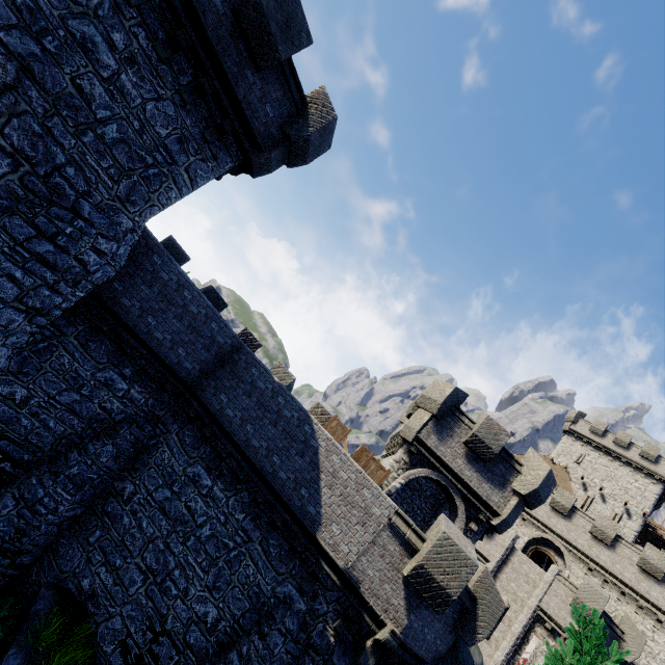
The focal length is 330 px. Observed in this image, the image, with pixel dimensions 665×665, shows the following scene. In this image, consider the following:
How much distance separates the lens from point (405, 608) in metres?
10.1

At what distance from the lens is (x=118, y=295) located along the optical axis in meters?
11.1

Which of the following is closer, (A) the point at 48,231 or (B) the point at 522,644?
(A) the point at 48,231

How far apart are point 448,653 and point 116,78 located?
65.0ft

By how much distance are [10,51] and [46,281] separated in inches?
187

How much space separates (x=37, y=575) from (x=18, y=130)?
1306 centimetres

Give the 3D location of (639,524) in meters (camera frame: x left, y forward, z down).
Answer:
(-32.32, 35.00, 20.18)

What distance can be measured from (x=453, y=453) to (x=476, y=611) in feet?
19.2

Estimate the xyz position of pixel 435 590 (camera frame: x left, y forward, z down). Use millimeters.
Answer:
(-3049, 9805, 7614)

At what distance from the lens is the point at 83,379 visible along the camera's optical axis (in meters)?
11.4

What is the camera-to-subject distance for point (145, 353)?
11.9 metres

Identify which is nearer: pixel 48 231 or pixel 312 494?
pixel 48 231

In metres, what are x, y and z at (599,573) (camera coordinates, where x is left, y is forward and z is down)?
(-20.05, 25.02, 18.10)

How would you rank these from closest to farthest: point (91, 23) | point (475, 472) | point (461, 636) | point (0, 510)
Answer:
point (91, 23), point (0, 510), point (461, 636), point (475, 472)

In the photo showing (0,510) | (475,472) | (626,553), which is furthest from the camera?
(626,553)

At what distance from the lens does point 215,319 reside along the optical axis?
41.9 feet

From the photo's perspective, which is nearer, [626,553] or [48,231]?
[48,231]

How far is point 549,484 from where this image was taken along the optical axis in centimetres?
1509

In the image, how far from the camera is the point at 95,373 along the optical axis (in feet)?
38.0

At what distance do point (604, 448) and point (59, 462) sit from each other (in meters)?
52.2

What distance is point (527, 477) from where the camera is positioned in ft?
49.6

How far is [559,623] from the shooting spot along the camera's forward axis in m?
20.9

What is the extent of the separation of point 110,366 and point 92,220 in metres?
5.47
